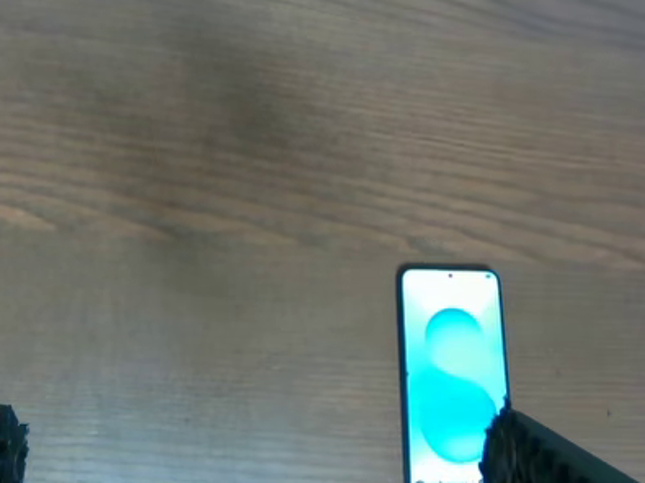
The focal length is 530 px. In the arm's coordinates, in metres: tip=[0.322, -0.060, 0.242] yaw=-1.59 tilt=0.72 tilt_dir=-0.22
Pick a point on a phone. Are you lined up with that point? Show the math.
Phone: at (449, 389)
Spot straight below the gripper: (186, 397)
Gap right in the picture ~ 0.175 m
Gap up in the picture ~ 0.006 m
Picture right, in the arm's axes = (cos(yaw), sin(yaw)) = (cos(-1.59), sin(-1.59)) = (-0.019, -1.000)
Picture up, in the arm's axes = (-sin(yaw), cos(yaw)) = (1.000, -0.019)
Move = gap right * picture right + gap up * picture up = 0.175 * (-0.019, -1.000) + 0.006 * (1.000, -0.019) = (0.003, -0.175) m
Goal = tip + move = (0.322, -0.060) + (0.003, -0.175) = (0.325, -0.235) m
Length of the move = sqrt(0.003**2 + (-0.175)**2) = 0.175 m
Lined up (within 0.02 m)? 0.175 >= 0.02, so no
